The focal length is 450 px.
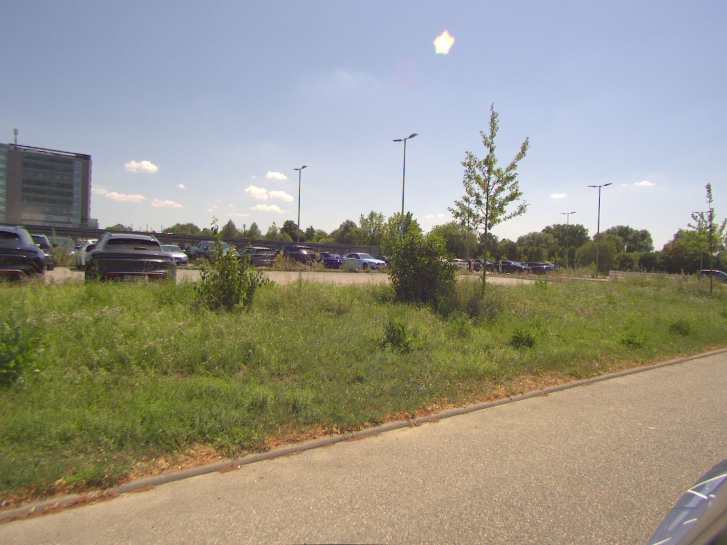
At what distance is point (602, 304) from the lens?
42.5ft

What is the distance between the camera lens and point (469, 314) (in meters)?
9.79

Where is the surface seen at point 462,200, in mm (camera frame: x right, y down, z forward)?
(2338, -1638, 10865)

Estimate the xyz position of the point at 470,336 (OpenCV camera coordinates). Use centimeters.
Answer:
(180, 105, 779)

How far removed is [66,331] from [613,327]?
1008cm

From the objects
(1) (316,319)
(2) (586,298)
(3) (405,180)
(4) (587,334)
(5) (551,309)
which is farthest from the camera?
(3) (405,180)

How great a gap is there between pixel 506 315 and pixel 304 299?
422 centimetres

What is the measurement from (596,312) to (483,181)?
14.4 feet

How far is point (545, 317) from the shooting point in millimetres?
9448

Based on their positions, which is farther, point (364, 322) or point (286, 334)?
point (364, 322)

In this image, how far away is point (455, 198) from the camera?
1122 centimetres

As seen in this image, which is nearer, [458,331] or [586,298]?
[458,331]

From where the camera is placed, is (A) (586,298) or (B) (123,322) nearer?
(B) (123,322)

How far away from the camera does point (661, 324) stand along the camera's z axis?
402 inches

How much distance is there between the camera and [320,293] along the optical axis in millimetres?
9486

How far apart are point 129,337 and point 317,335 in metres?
2.57

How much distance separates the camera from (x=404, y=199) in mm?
34875

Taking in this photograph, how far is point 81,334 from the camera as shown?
5.52 meters

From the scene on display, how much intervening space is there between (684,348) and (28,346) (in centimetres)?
1025

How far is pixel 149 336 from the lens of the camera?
5525 mm

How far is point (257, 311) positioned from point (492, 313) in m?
4.85

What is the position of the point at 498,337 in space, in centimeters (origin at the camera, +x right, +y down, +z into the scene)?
(237, 109, 811)

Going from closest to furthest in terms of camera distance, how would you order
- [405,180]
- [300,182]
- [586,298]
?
[586,298] → [405,180] → [300,182]
